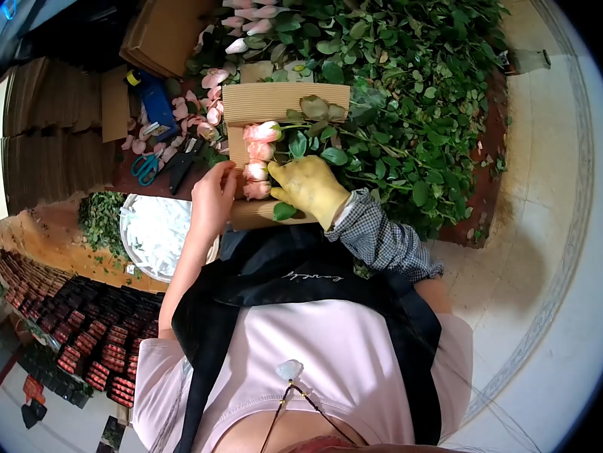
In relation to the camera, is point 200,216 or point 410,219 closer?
point 200,216

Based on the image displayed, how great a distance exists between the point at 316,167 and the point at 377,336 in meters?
0.257

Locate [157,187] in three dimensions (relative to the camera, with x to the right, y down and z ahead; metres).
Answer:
(-0.371, -0.102, 0.511)

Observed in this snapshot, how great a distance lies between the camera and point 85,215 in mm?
1175

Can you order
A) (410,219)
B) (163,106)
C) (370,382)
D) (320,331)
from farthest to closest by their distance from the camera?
(410,219)
(163,106)
(320,331)
(370,382)

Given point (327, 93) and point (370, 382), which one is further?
point (327, 93)

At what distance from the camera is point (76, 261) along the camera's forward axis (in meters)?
1.275

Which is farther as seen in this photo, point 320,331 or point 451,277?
point 451,277

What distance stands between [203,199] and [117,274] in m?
1.768

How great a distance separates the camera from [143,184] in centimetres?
50.2

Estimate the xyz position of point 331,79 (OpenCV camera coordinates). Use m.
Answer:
(0.076, -0.330, 0.444)

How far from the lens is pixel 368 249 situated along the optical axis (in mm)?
349

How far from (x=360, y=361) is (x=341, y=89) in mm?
387

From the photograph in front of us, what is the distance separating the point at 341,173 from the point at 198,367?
1.291 ft

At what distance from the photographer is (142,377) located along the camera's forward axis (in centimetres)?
18.3

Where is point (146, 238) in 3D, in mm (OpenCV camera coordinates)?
(-781, 62, 979)

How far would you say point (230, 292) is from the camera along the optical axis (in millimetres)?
247

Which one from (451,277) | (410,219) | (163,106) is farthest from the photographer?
(451,277)

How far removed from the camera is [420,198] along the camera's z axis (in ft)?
1.619

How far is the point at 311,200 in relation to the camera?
35.3cm

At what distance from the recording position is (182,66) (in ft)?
1.340

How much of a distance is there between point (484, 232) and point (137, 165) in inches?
51.49

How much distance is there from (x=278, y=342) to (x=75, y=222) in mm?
2076
